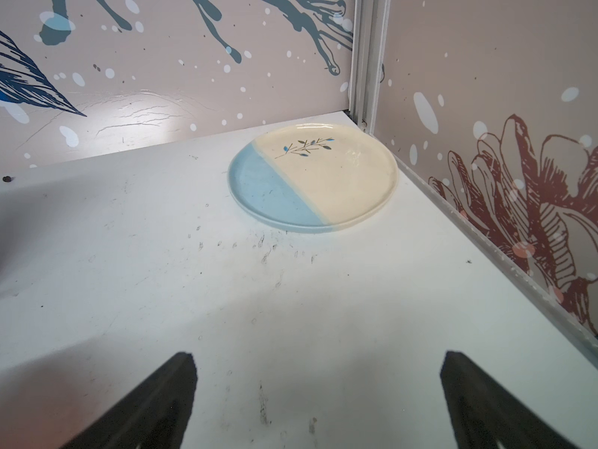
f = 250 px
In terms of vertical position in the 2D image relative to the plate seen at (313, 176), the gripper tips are further down.
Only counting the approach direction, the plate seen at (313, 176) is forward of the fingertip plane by 24 cm.
